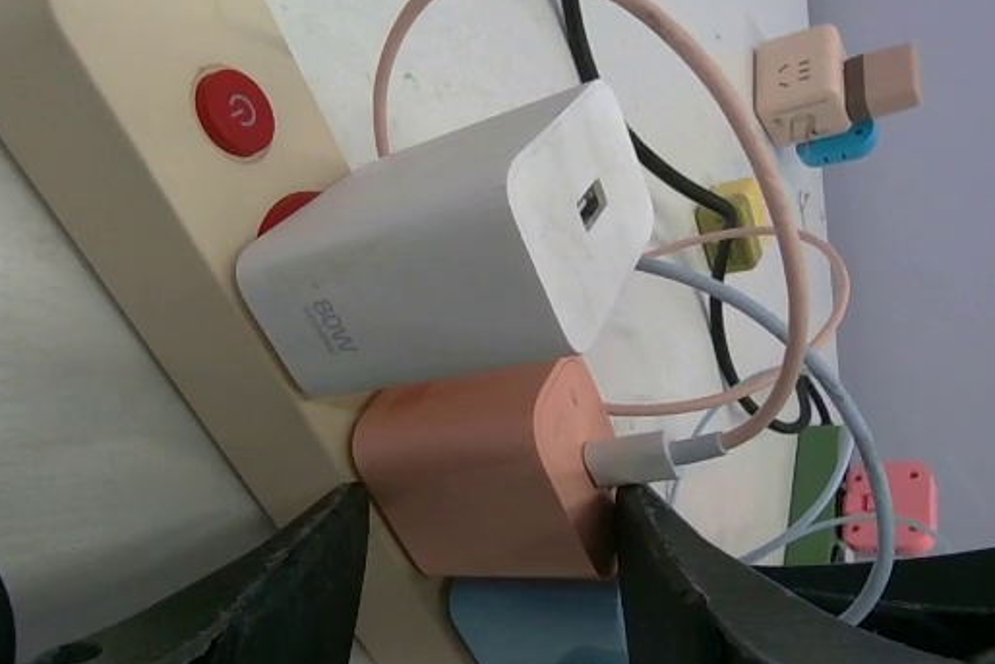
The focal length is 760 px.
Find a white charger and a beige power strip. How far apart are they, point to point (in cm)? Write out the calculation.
White charger: pixel (479, 248), depth ~ 10.2 cm
Beige power strip: pixel (136, 74), depth ~ 11.9 cm
Gap across the image ~ 6.4 cm
Depth gap = 11.9 - 10.2 = 1.7 cm
Total distance = sqrt(gap across the image**2 + depth gap**2) = sqrt(6.4**2 + 1.7**2) = 6.6 cm
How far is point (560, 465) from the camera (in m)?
0.129
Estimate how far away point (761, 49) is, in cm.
54.2
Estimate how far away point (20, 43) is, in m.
0.115
